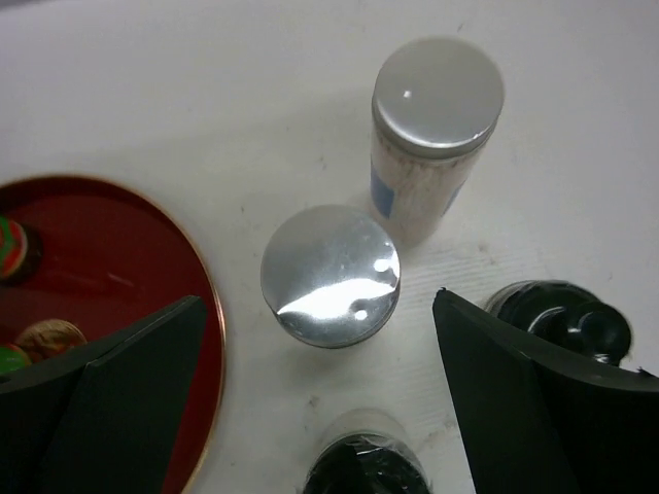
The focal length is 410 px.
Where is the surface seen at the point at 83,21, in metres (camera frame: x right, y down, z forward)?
(-0.248, -0.230, 0.400)

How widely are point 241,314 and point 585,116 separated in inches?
13.02

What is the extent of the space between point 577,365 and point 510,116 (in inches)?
12.41

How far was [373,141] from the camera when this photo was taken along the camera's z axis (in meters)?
0.209

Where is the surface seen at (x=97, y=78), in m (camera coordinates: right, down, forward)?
(-0.223, -0.164, 0.381)

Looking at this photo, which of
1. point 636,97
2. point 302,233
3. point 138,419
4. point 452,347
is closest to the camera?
point 138,419

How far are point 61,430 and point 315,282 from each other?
0.349 feet

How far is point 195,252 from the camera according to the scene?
302 mm

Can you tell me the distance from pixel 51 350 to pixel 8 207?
0.425 ft

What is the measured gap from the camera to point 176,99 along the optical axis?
0.369 meters

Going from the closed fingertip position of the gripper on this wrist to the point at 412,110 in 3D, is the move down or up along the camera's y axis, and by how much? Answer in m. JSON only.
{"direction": "up", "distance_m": 0.083}

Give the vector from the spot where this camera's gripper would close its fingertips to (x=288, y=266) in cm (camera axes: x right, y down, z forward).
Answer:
(-1.3, -1.3, 2.0)

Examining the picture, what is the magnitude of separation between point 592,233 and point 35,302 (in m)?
0.450

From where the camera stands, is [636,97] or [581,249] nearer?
[581,249]

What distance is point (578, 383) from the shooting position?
0.065m

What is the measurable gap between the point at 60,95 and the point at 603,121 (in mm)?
492

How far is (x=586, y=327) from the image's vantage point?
165 millimetres

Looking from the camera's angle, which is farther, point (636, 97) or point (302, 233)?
point (636, 97)

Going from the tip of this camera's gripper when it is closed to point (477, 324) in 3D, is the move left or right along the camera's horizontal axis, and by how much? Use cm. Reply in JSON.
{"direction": "right", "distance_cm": 4.3}

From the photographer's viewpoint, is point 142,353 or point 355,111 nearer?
point 142,353

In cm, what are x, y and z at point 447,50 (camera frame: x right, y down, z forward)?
(5.4, -9.3, 18.7)

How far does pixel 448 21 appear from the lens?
37.2 centimetres

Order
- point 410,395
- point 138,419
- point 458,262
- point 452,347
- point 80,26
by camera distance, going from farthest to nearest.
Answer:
point 80,26
point 458,262
point 410,395
point 452,347
point 138,419

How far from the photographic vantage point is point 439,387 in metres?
0.294

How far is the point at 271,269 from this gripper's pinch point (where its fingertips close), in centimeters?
3.1

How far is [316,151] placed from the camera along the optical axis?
34.5 cm

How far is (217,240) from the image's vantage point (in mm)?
332
